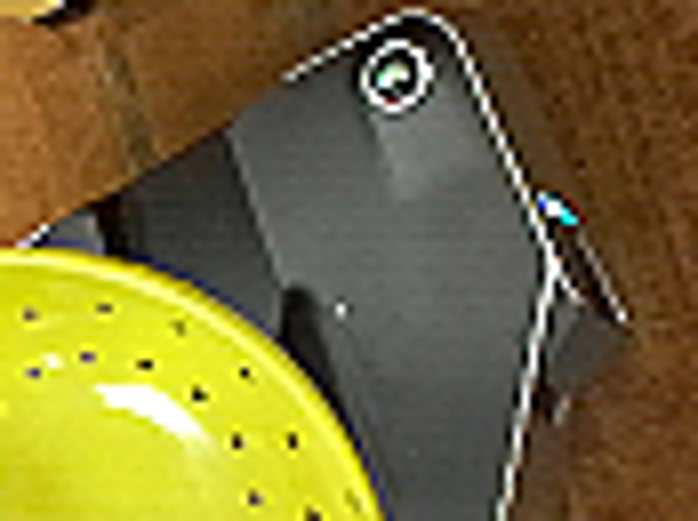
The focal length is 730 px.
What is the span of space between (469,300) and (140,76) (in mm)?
673

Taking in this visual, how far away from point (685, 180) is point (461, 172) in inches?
12.82

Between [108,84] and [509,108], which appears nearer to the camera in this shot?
[509,108]

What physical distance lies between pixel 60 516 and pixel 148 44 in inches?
38.13

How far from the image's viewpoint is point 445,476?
58.1 centimetres

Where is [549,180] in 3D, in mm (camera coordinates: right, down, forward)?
(162, -65, 620)

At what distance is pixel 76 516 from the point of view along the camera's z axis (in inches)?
5.98

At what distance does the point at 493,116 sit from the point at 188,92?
0.56 meters

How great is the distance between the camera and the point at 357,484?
15.1cm

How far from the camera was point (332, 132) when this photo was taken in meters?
0.63

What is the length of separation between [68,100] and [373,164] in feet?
2.23

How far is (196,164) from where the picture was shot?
74.3cm

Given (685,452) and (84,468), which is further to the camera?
(685,452)

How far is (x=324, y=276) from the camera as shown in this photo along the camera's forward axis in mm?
629

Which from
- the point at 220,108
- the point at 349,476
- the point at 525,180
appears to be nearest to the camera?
the point at 349,476

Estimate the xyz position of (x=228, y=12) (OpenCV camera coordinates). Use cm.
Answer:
(-16.2, -33.3, 96.5)

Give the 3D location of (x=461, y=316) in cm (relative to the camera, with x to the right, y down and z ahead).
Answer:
(8.6, 4.4, 57.8)

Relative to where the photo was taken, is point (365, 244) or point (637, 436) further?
point (637, 436)

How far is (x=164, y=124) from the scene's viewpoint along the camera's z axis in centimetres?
102.1

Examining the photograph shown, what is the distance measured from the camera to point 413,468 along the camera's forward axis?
59.2cm

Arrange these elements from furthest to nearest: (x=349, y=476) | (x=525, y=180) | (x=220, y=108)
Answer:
(x=220, y=108) > (x=525, y=180) > (x=349, y=476)

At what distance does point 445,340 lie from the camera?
583mm

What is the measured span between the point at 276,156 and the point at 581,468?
0.50m
